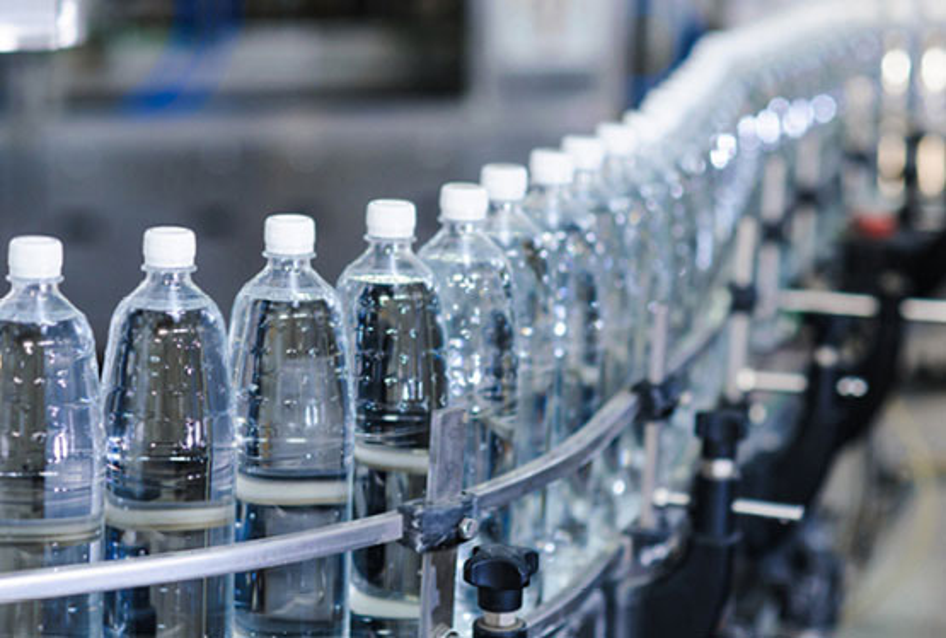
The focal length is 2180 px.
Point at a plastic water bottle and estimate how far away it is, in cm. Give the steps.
Location: (570, 350)
Opposite edges: (566, 156), (566, 582)
Span in the image = 582 − 156 = 426 px
Physical span ≈ 29.0 cm
Distance from the camera = focal length × physical span ÷ span in the image = 2180 × 29.0 ÷ 426 = 148.4 cm
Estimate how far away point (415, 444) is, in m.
1.289
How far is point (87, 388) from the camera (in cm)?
119.9
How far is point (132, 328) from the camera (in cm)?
121.4
